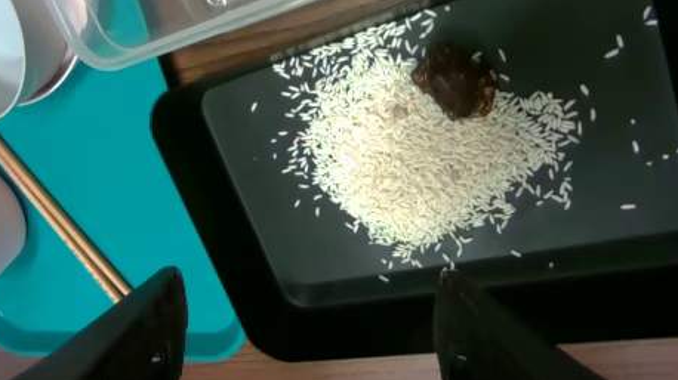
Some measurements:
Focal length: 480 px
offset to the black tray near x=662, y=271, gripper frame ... right: 18.5 cm / down: 10.5 cm / forward: 12.4 cm
